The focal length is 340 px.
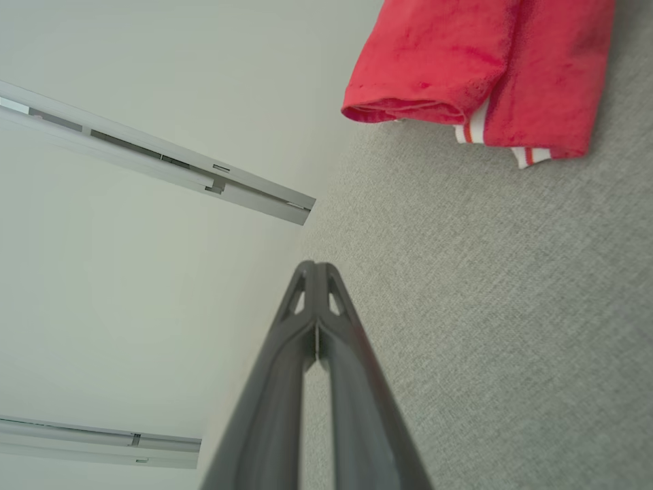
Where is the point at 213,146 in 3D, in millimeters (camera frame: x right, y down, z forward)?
(-155, -135, 448)

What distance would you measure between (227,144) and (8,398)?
2.025 ft

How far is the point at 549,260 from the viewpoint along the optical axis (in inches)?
5.74

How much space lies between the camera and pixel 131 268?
1.657 feet

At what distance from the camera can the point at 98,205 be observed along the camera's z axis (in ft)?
1.474

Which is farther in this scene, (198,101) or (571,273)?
(198,101)

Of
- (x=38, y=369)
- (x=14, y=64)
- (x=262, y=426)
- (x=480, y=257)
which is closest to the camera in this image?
(x=262, y=426)

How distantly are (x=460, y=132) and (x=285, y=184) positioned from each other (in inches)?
14.29

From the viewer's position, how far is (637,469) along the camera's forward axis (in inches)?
4.18

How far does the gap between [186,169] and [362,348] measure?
45.0 cm

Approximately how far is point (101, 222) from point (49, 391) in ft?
1.211

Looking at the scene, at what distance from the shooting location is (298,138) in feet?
1.681

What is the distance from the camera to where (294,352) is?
71mm

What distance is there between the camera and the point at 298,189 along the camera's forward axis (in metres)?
0.517

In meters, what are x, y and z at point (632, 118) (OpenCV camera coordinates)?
(0.118, -0.049, 0.132)

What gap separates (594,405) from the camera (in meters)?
0.120

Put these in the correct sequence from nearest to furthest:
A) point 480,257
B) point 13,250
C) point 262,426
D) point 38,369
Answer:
1. point 262,426
2. point 480,257
3. point 13,250
4. point 38,369

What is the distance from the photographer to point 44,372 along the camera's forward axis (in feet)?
1.799

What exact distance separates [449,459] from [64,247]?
54.6 cm

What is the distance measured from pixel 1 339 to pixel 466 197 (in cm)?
70.7

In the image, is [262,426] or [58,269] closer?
[262,426]

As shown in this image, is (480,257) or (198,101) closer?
(480,257)

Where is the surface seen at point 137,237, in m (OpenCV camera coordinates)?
(-0.286, -0.011, 0.486)
